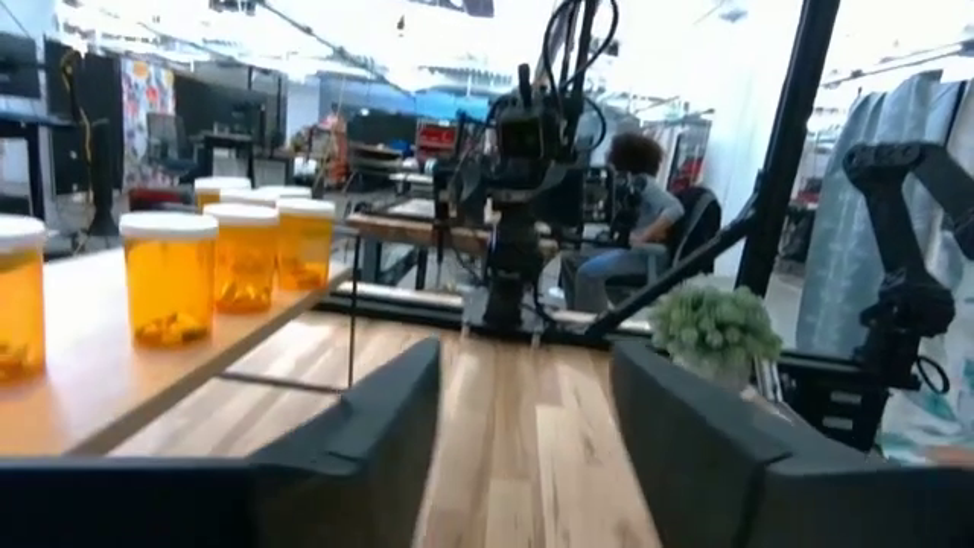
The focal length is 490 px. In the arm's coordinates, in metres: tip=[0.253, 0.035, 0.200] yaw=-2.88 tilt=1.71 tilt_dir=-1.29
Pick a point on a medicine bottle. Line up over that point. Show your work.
Medicine bottle: pixel (171, 238)
Spot straight below the gripper: below the image
Gap right in the image ≈ -0.172 m
Gap up in the image ≈ 0.140 m
Image right, in the arm's axes = (cos(yaw), sin(yaw)) = (cos(-2.88), sin(-2.88)) = (-0.966, -0.259)
Image up, in the arm's axes = (-sin(yaw), cos(yaw)) = (0.259, -0.966)
Move = gap right × image right + gap up × image up = -0.172 × (-0.966, -0.259) + 0.140 × (0.259, -0.966) = (0.202, -0.091) m
Goal = tip + move = (0.253, 0.035) + (0.202, -0.091) = (0.455, -0.056) m
Length of the move = √(0.202² + (-0.091)²) = 0.222 m
Lined up to begin with (within 0.02 m)? 0.222 ≥ 0.02, so no
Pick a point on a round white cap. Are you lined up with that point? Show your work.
Round white cap: pixel (296, 206)
Spot straight below the gripper: below the image
Gap right in the image ≈ -0.159 m
Gap up in the image ≈ 0.270 m
Image right, in the arm's axes = (cos(yaw), sin(yaw)) = (cos(-2.88), sin(-2.88)) = (-0.966, -0.259)
Image up, in the arm's axes = (-sin(yaw), cos(yaw)) = (0.259, -0.966)
Move = gap right × image right + gap up × image up = -0.159 × (-0.966, -0.259) + 0.270 × (0.259, -0.966) = (0.224, -0.220) m
Goal = tip + move = (0.253, 0.035) + (0.224, -0.220) = (0.477, -0.185) m
Length of the move = √(0.224² + (-0.220)²) = 0.314 m
Lined up (within 0.02 m)? 0.314 ≥ 0.02, so no
